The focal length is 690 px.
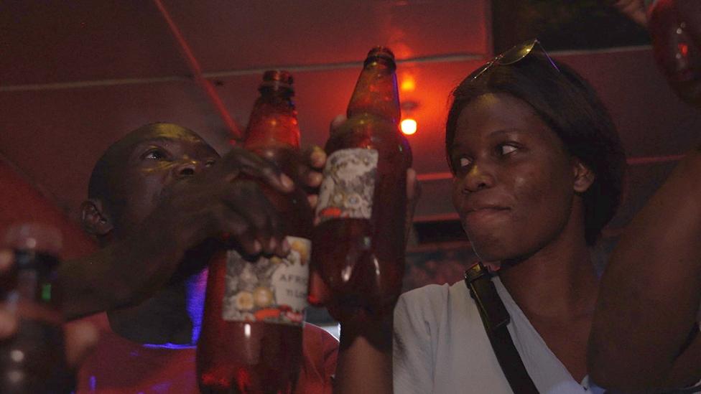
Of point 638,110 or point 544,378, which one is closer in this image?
point 544,378

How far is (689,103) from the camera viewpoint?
0.63m

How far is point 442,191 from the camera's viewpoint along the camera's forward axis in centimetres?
394

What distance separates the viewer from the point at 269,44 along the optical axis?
240cm

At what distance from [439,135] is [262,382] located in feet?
8.40

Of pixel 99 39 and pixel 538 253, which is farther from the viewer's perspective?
pixel 99 39

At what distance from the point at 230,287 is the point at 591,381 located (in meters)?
0.54

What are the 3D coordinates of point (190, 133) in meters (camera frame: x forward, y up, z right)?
(1.29, 0.12, -0.30)

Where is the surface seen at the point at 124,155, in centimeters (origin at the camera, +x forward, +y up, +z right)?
(130, 8, -42)

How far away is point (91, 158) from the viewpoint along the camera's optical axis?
10.7ft

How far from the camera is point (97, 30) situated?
2287 mm

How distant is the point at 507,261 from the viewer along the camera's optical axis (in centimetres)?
111

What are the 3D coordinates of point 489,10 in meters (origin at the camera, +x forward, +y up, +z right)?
(2.25, 0.60, 0.45)

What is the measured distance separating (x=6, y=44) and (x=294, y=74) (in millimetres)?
988

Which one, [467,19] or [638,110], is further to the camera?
[638,110]

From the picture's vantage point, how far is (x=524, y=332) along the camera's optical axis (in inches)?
40.6

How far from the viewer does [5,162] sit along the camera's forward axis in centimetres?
325

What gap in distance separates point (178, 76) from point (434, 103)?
3.38 feet

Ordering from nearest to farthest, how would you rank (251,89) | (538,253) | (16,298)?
(16,298)
(538,253)
(251,89)

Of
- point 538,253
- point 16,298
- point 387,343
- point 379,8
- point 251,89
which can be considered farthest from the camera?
point 251,89

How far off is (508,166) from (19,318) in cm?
69

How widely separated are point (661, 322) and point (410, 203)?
0.31 meters

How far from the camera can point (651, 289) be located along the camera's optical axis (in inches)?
30.1
